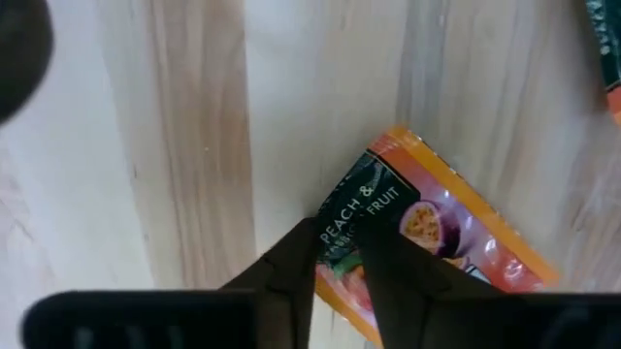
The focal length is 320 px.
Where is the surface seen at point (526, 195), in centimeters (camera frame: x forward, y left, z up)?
(8.5, -5.8, -0.5)

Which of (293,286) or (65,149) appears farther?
(65,149)

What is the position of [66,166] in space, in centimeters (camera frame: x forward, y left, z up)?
(9.0, 7.1, 0.3)

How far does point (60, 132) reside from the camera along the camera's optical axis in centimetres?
8.6

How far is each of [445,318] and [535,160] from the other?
0.054 metres

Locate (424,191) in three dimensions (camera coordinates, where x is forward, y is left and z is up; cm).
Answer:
(8.2, -2.9, -0.4)

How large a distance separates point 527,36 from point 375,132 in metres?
0.039

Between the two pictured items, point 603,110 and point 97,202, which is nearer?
point 603,110

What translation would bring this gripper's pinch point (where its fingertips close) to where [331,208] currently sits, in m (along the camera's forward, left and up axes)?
(-0.022, 0.005, 0.010)

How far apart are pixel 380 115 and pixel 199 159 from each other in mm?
49

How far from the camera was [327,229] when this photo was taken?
90 millimetres

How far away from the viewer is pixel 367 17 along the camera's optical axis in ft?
0.225

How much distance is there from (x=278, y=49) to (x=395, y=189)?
4.5cm

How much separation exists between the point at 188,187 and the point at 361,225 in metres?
0.050

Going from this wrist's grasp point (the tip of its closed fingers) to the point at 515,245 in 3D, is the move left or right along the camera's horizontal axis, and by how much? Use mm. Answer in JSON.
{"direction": "right", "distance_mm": 48}

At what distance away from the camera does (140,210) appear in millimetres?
95

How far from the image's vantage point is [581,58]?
7.0 cm

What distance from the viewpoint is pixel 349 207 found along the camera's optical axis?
0.284 ft

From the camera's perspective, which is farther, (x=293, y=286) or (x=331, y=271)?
(x=331, y=271)

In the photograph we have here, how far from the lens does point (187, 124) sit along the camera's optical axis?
8.1 centimetres

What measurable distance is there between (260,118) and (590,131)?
0.267 feet

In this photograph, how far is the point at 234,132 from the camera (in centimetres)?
8.1

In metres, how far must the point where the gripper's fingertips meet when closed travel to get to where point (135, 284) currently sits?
0.075

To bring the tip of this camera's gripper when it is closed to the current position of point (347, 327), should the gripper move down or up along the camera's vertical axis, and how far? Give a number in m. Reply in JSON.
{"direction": "down", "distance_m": 0.035}

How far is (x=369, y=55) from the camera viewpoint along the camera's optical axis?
0.070m
